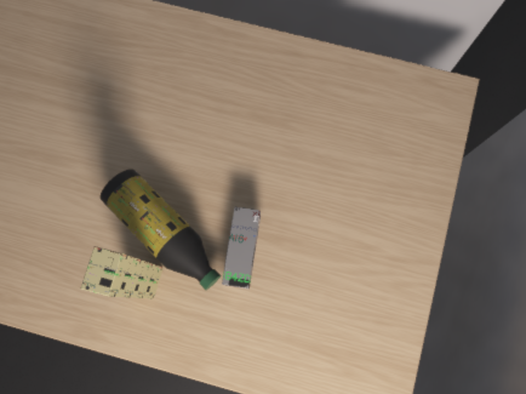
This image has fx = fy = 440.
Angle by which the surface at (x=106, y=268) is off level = 0 deg
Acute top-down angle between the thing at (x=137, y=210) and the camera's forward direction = 40 deg
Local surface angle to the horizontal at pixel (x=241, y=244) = 0 deg
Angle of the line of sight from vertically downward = 14 deg
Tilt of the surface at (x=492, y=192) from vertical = 0 deg
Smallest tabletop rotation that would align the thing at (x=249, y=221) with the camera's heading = 14 deg
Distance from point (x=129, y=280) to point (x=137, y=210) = 0.122 meters
